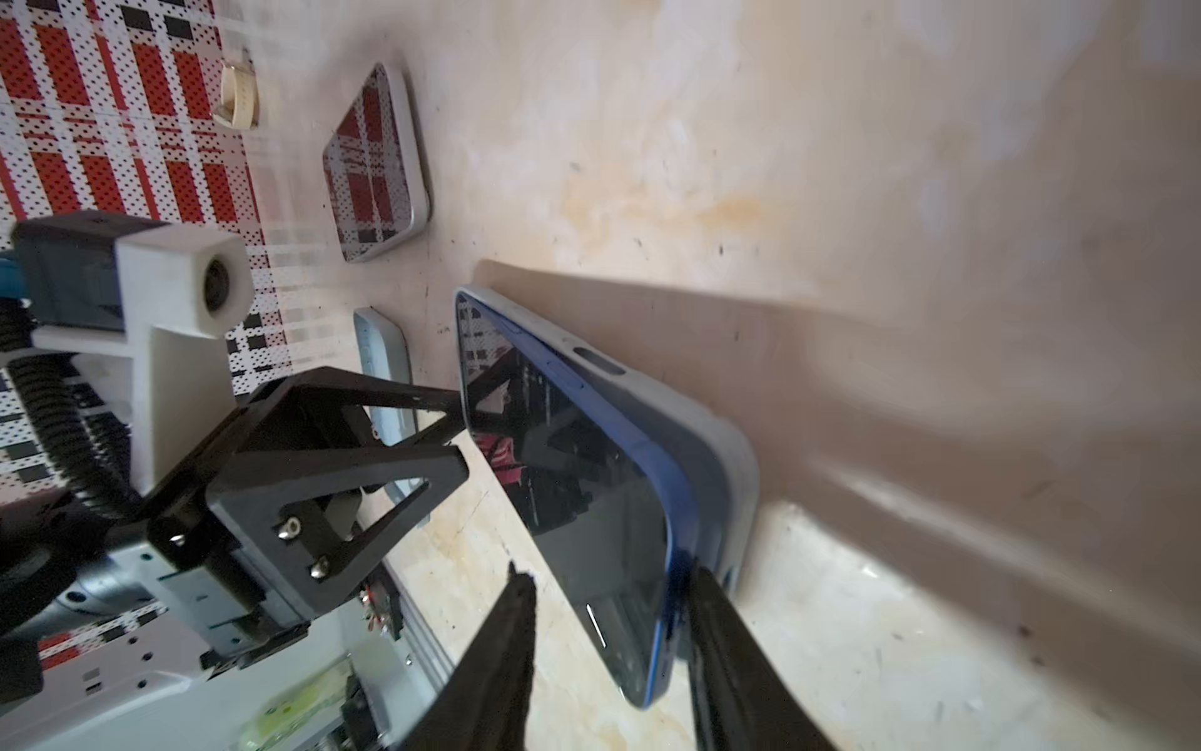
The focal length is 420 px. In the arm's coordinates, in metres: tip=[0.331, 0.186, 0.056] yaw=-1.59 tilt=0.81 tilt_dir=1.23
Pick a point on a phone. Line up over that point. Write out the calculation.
Phone: at (631, 580)
Going straight down, the gripper lands at: (635, 581)
Gap right in the image ~ -0.002 m
Gap up in the image ~ -0.002 m
Image right, in the arm's axes = (cos(yaw), sin(yaw)) = (cos(-1.59), sin(-1.59)) = (-0.019, -1.000)
Image up, in the arm's axes = (-sin(yaw), cos(yaw)) = (1.000, -0.019)
Move = gap right * image right + gap up * image up = -0.002 * (-0.019, -1.000) + (-0.002) * (1.000, -0.019) = (-0.002, 0.002) m
New position = tip + move = (0.331, 0.186) + (-0.002, 0.002) = (0.329, 0.188) m
Length of the move = sqrt((-0.002)**2 + 0.002**2) = 0.003 m
Lined up before the move (within 0.02 m)? 0.003 < 0.02, so yes
